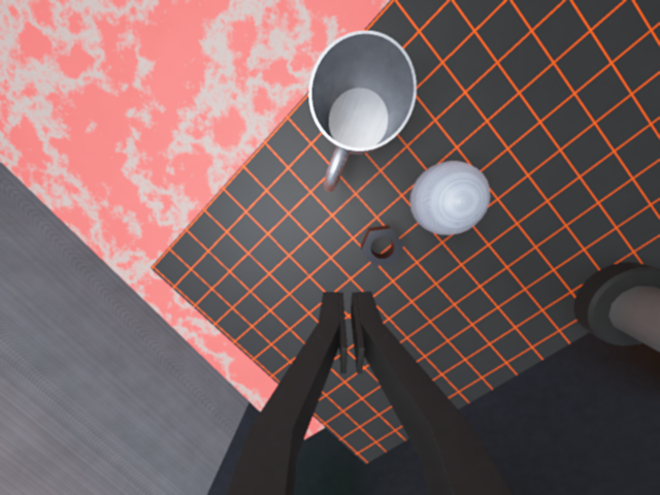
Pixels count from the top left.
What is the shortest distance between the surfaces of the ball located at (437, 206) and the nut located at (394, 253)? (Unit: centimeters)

approximately 2.4 cm

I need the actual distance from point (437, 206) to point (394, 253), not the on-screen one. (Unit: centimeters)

approximately 7.1 cm

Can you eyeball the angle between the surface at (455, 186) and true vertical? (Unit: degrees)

approximately 65°

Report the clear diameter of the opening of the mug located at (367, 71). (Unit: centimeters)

approximately 6.9 cm

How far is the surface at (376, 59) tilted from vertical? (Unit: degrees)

approximately 3°

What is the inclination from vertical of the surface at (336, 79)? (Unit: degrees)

approximately 5°

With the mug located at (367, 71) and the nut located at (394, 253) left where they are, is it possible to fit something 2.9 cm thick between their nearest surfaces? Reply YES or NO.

YES

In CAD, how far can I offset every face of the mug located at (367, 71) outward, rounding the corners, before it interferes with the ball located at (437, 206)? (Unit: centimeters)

approximately 4.4 cm

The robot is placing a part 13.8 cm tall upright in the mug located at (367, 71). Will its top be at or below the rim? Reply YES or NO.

NO

